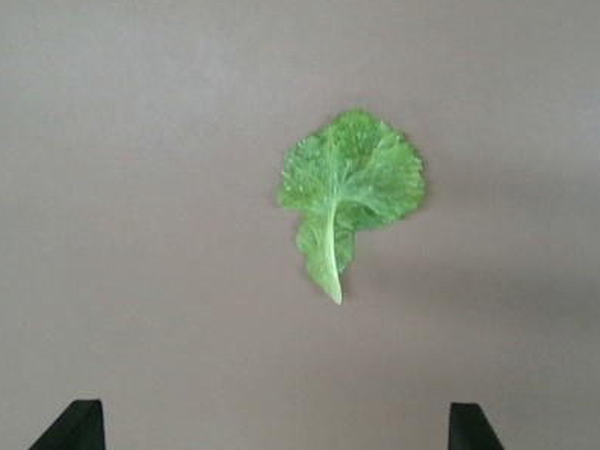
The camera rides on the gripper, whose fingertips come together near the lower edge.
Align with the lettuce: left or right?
right
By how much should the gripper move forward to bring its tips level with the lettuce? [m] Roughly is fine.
0.38
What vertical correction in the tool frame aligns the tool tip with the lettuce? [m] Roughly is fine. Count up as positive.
0.06
